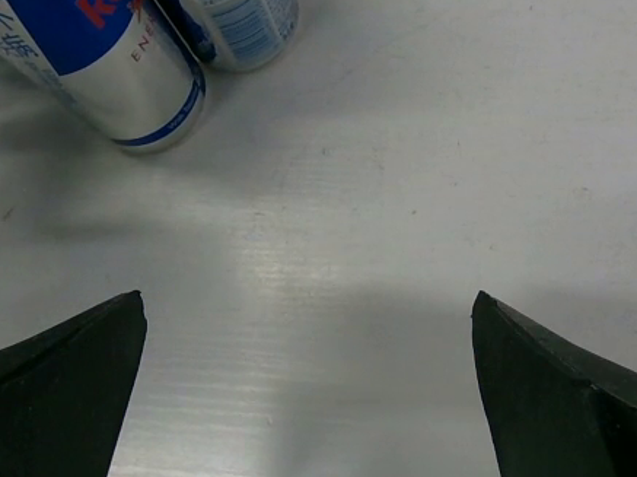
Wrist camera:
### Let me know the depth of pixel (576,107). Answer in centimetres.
Approx. 21.8 centimeters.

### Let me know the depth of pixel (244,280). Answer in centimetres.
Approx. 22.7 centimeters.

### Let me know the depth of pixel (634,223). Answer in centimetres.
Approx. 20.2 centimeters.

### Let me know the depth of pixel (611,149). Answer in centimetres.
Approx. 21.1 centimeters.

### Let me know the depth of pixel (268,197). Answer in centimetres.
Approx. 23.4 centimeters.

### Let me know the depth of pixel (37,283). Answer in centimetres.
Approx. 24.6 centimeters.

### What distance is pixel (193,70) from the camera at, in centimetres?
Approx. 23.5 centimeters.

